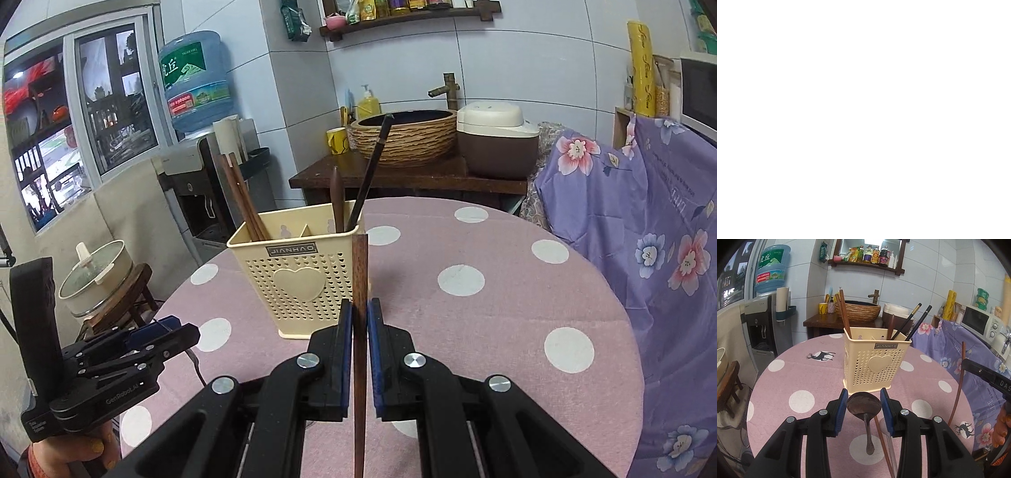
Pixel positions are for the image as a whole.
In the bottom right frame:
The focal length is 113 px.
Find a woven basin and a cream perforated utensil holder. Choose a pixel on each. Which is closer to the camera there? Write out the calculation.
Woven basin: pixel (858, 311), depth ≈ 73.1 cm
Cream perforated utensil holder: pixel (875, 366), depth ≈ 24.4 cm
Comparison: 24.4 < 73.1
Closer to the camera: cream perforated utensil holder
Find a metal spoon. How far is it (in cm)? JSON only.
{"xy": [864, 403], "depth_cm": 12.1}
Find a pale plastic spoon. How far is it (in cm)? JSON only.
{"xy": [890, 445], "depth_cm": 18.4}
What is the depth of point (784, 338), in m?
0.750
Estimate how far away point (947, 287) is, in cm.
85.6
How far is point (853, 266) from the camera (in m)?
0.839
